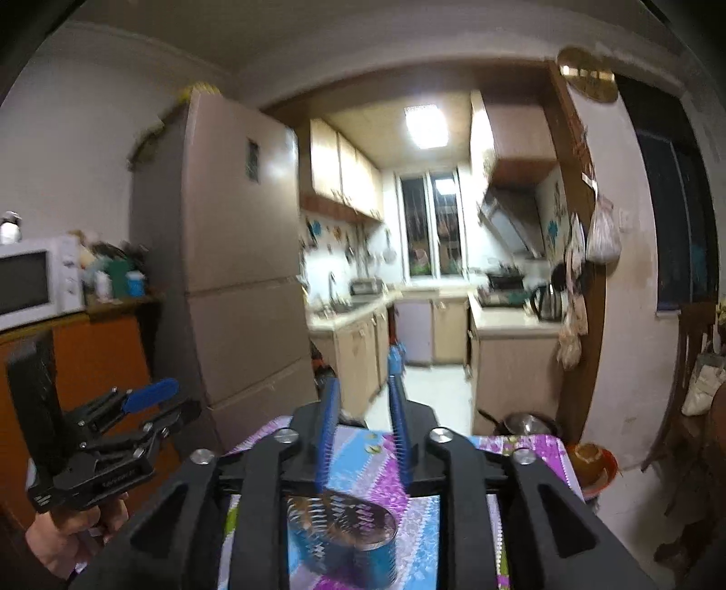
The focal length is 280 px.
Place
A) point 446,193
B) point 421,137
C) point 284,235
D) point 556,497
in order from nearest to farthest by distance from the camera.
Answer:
point 556,497 → point 284,235 → point 421,137 → point 446,193

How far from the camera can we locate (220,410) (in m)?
0.768

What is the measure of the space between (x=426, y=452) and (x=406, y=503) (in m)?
0.455

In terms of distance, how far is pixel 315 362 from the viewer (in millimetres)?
1669

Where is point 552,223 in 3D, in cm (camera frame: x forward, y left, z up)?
(139.2, -119.7, 53.8)

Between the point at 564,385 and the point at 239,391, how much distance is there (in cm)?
154.5

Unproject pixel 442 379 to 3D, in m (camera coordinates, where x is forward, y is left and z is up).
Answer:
(2.614, -0.790, -0.689)

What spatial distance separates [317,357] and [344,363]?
180 millimetres

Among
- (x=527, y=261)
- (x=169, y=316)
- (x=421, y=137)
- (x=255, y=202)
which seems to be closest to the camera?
(x=169, y=316)

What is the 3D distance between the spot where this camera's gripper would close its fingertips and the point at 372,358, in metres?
2.129

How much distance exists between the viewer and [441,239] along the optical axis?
3261mm

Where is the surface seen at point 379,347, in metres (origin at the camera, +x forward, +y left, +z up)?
(2.403, -0.150, -0.331)

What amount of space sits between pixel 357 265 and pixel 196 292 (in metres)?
2.749

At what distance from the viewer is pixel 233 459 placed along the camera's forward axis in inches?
2.82

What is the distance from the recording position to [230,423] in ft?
2.611

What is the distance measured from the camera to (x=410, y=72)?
3.161 ft

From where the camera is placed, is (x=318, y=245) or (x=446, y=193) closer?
(x=318, y=245)

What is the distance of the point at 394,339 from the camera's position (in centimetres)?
301.2

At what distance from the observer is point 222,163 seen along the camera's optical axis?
752 millimetres

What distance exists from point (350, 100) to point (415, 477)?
5.483 feet

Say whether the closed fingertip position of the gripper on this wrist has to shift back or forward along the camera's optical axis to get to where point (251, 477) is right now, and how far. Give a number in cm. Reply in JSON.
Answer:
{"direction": "back", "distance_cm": 6.9}

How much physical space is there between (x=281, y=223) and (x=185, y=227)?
44.2cm

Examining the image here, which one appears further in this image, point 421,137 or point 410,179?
point 410,179

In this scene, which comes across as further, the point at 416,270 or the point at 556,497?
the point at 416,270

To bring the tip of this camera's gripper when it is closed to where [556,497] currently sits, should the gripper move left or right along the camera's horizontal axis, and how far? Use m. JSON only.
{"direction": "right", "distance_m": 0.049}

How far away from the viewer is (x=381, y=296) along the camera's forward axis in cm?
303.7

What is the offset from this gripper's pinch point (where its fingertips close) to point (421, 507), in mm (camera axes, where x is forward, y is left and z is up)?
(264, -104, -311)
